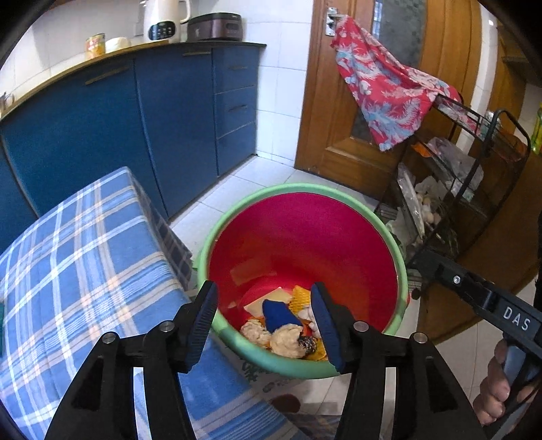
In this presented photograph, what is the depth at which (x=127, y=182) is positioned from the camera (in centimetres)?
27.3

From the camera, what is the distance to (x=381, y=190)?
1088 mm

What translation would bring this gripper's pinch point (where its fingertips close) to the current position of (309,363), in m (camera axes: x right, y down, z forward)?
(0.033, 0.068, 0.007)

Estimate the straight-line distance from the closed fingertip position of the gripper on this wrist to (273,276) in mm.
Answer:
298

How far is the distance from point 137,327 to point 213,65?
984 mm

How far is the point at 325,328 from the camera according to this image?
0.087m

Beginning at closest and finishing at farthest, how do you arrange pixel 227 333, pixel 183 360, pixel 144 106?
pixel 183 360
pixel 227 333
pixel 144 106

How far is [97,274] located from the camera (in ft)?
0.537

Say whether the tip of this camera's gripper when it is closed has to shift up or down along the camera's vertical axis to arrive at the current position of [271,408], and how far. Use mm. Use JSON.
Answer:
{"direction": "down", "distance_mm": 90}

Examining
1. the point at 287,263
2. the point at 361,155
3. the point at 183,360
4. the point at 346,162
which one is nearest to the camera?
the point at 183,360

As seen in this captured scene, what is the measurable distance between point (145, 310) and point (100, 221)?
15.6 cm

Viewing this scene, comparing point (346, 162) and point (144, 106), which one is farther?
point (346, 162)

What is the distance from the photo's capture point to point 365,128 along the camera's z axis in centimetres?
92.0

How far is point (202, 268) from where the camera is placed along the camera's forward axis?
20.5 centimetres

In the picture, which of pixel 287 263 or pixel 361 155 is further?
pixel 361 155

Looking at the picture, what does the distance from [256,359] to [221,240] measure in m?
0.153

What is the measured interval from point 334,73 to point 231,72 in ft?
1.677

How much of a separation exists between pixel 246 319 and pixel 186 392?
286 mm

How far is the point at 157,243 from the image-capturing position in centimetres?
20.3

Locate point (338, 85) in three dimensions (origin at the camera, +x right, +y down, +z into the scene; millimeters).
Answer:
(363, -733, 823)

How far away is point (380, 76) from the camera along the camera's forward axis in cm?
57.2

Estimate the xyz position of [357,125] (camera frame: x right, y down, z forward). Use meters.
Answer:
(0.479, -0.561, 0.929)

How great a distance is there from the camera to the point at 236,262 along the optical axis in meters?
0.320

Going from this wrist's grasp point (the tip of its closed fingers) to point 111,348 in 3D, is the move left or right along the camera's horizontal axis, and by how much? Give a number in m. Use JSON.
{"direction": "left", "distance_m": 0.058}

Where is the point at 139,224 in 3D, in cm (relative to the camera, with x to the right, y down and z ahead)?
(-15.0, -0.8, 21.4)

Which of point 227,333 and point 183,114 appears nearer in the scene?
point 227,333

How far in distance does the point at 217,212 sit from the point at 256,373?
0.813m
